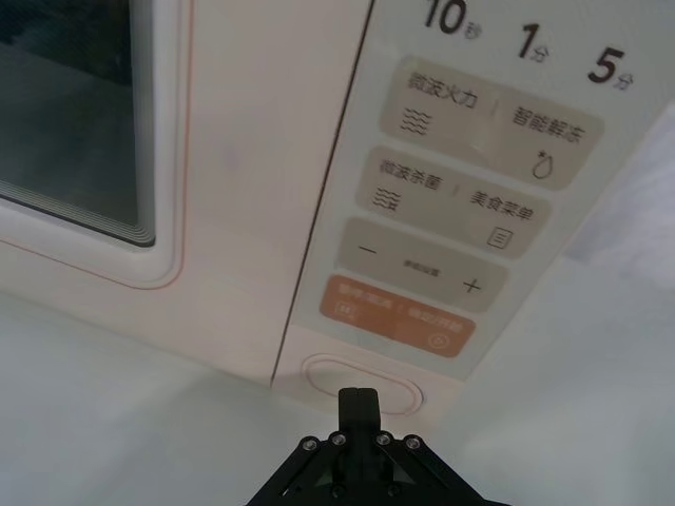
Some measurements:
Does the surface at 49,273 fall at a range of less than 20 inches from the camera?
Yes.
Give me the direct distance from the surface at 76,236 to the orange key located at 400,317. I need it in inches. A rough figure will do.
The actual distance between the surface at 76,236 and the orange key located at 400,317 is close to 6 inches.
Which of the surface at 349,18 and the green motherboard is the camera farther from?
I'd need a view that shows the green motherboard, and this one doesn't.
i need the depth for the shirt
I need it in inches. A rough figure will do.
I'd need a view that shows the shirt, and this one doesn't.
